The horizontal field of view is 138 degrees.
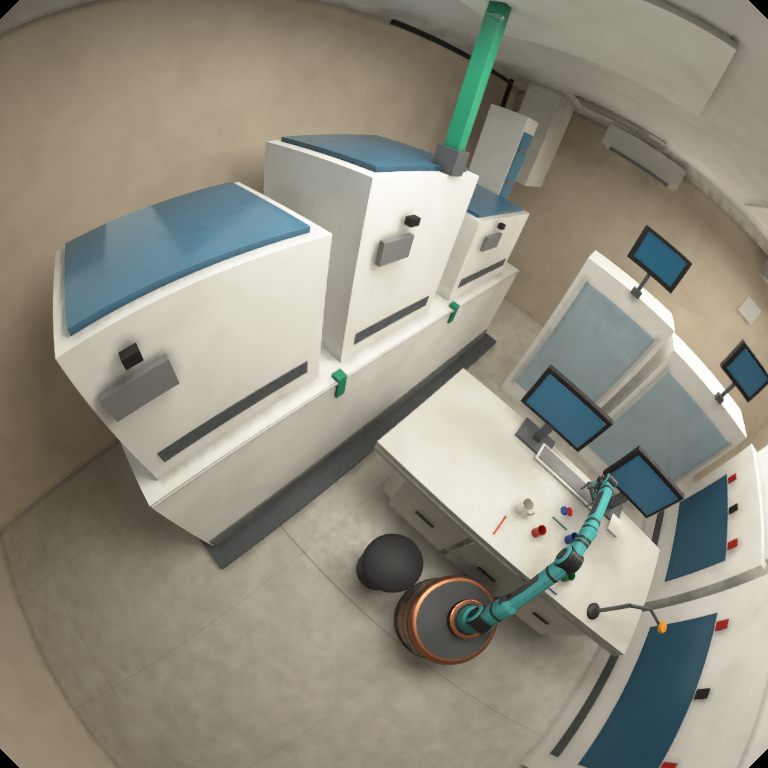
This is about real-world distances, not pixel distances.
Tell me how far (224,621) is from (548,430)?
2498 mm

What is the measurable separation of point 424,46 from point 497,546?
3.62 meters

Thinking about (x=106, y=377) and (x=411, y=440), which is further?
(x=411, y=440)

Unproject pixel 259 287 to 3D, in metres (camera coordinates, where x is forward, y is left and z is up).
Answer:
(0.943, 0.401, 0.311)

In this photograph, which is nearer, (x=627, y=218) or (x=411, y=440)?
(x=411, y=440)

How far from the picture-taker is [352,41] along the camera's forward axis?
4.034 ft

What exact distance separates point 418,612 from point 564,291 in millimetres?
4185

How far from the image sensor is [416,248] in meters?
1.48

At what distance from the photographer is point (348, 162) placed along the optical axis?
1.04 metres

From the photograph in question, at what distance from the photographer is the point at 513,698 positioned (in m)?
1.43

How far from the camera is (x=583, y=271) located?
211.1cm

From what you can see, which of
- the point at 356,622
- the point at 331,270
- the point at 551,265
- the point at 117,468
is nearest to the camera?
the point at 331,270

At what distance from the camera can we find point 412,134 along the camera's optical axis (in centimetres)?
228.7

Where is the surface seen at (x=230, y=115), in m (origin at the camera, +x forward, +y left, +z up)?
(1.216, 0.879, 1.537)

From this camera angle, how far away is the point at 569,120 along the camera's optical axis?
2239mm

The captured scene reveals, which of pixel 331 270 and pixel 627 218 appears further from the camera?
pixel 627 218

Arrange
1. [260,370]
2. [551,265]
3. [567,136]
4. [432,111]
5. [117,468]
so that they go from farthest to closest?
[551,265]
[567,136]
[432,111]
[117,468]
[260,370]

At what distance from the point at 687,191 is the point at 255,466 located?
4883mm

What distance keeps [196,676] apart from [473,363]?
3.85 metres

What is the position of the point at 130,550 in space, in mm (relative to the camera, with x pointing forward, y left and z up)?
(1603, 1875, -1231)

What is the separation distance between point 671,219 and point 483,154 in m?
2.44

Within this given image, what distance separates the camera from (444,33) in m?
1.26

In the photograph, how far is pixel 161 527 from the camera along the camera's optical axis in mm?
1794
